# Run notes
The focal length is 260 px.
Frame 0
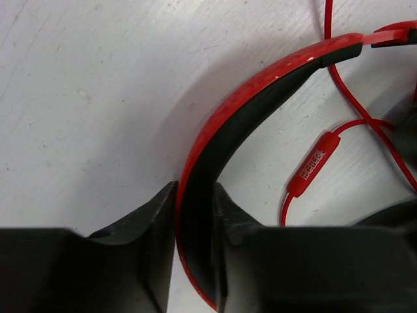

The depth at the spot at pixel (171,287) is 18.4 cm.
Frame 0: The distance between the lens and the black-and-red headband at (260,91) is 11.0 cm.
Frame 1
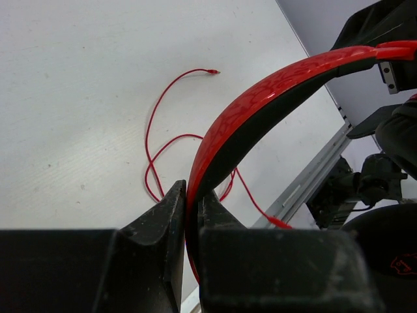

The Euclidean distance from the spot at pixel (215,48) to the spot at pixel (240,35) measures 8.9 cm.
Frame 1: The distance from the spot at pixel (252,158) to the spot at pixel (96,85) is 28.9 cm.
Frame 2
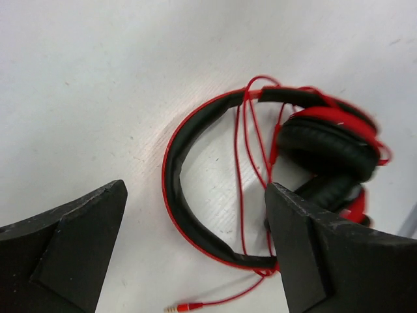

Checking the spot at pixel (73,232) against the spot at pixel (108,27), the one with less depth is the spot at pixel (73,232).
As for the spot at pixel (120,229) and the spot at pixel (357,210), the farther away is the spot at pixel (120,229).
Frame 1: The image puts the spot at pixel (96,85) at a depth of 35.8 cm.
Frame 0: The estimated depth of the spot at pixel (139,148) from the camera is 14.0 cm.
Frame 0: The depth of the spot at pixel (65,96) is 12.7 cm.
